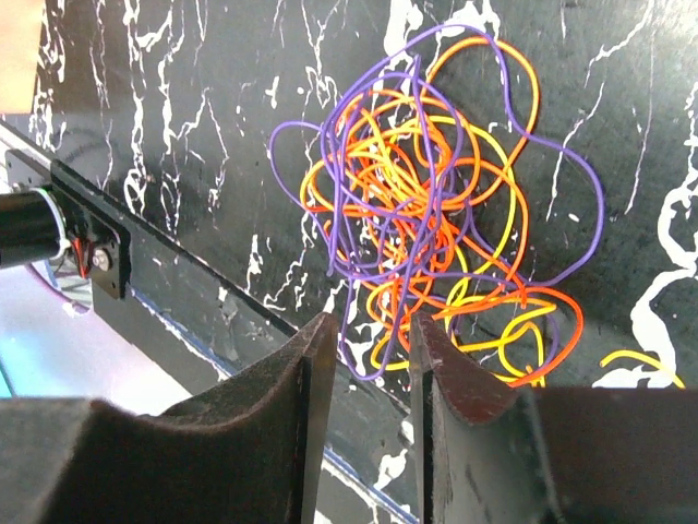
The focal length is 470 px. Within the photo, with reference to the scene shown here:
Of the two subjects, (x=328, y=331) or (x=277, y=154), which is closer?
(x=328, y=331)

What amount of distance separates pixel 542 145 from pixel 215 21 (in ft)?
0.65

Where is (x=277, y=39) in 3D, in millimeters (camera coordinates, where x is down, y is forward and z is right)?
(-115, 250, -36)

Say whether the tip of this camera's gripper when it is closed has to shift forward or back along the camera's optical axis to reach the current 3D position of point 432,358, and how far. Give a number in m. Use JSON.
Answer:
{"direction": "back", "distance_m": 0.049}

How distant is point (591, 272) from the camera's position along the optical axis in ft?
0.59

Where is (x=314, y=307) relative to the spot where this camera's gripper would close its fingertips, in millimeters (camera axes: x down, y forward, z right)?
(8, 136, -27)

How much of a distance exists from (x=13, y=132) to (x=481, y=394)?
0.55m

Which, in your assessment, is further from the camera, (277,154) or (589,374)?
(277,154)

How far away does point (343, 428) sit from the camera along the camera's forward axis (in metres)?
0.30

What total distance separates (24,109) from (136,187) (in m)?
0.16

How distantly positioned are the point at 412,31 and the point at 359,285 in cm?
12.8

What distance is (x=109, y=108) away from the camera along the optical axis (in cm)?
36.6

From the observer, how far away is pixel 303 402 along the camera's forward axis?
0.11 m

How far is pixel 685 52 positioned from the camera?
14.4 centimetres

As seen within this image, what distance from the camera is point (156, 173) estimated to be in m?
0.35

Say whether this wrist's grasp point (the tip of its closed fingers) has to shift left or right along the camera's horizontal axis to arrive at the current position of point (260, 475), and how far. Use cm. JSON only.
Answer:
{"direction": "left", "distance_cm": 2.0}

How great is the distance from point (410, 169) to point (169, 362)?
0.969 ft

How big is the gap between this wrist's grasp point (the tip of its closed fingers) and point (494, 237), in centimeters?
8.3

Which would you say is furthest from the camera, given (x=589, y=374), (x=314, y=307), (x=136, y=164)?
(x=136, y=164)

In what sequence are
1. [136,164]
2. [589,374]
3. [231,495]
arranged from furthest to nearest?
[136,164], [589,374], [231,495]

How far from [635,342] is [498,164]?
0.09 m

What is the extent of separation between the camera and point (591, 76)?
0.16 m

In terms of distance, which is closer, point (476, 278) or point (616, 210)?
point (616, 210)

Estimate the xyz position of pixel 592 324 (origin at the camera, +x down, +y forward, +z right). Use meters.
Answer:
(0.026, 0.185, 0.100)

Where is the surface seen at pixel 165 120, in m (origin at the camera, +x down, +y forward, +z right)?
(-0.094, 0.328, -0.121)

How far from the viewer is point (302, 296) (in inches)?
11.37

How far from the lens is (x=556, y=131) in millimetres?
175
